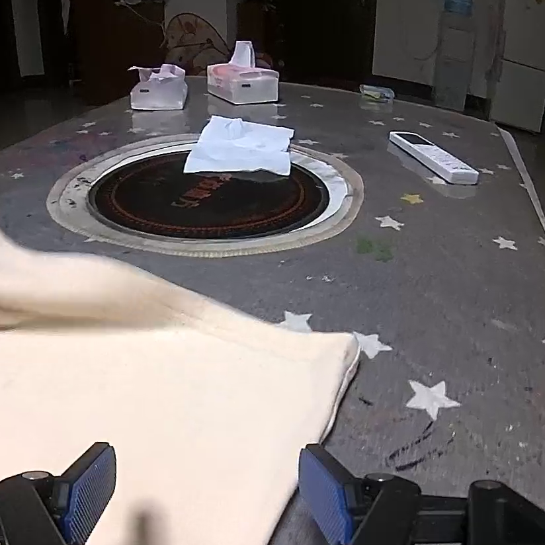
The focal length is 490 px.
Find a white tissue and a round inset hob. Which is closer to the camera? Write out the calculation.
White tissue: at (230, 143), depth ≈ 56.0 cm
Round inset hob: at (149, 197), depth ≈ 45.8 cm
Compare the depths: 45.8 < 56.0
Closer: round inset hob
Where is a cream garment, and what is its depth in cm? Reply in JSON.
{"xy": [208, 400], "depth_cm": 23.9}
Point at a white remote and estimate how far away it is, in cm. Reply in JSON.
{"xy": [436, 158], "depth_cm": 51.3}
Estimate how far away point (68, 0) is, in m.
3.172
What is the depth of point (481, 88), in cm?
352.0
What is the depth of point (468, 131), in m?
0.692
